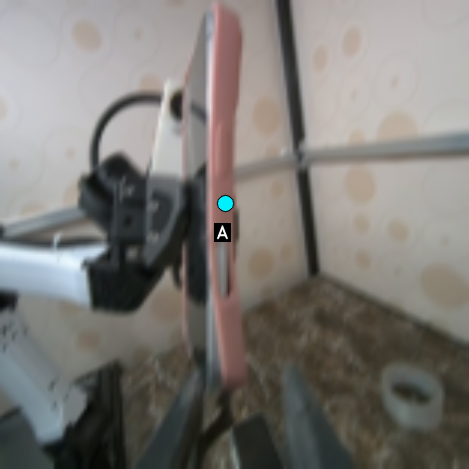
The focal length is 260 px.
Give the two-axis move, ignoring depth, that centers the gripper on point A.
The horizontal and vertical correction to target point A is 0.006 m to the left and 0.052 m up.
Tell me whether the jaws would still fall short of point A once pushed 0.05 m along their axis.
no
